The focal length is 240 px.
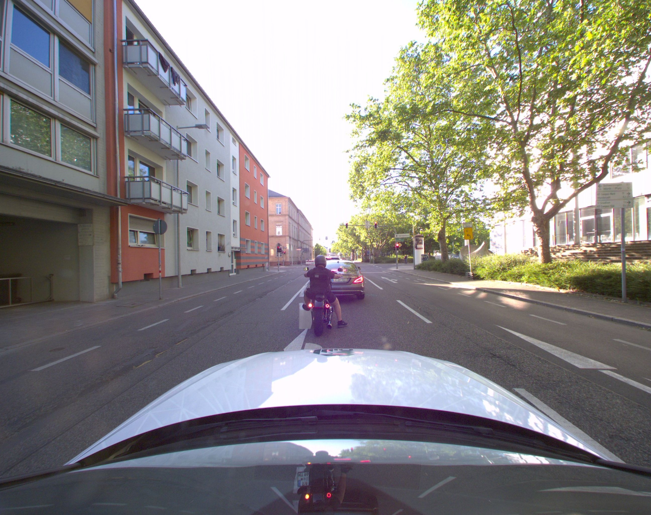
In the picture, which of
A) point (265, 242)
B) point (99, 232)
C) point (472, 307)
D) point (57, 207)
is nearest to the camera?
point (472, 307)

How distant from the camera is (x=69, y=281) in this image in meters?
9.07

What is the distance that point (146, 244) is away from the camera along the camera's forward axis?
11.5 meters

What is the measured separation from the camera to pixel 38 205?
765 cm

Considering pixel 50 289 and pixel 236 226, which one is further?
pixel 236 226

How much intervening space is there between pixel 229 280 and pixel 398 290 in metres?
12.6

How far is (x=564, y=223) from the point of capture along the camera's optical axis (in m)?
26.2

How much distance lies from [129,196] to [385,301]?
10949 mm

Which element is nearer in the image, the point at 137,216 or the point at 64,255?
the point at 64,255

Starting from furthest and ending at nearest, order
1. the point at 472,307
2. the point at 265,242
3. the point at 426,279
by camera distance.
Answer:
the point at 265,242 > the point at 426,279 > the point at 472,307

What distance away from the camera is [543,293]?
9091mm

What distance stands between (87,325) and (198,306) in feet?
9.13

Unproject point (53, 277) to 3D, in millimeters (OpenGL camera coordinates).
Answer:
(-10244, -788, -9037)

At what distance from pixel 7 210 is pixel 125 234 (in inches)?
125

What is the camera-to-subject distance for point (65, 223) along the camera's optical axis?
8.57 meters

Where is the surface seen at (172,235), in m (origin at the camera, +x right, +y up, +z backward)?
(-8.34, 1.05, -12.88)

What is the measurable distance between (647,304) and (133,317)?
1443 centimetres

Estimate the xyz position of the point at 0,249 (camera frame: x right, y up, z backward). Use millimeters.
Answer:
(-12295, 250, -9093)

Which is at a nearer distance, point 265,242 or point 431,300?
point 431,300

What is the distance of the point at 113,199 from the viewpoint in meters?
8.52

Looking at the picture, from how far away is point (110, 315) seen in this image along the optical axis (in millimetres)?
7301

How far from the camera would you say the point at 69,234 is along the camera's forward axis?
907 centimetres

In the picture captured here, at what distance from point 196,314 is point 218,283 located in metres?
8.89
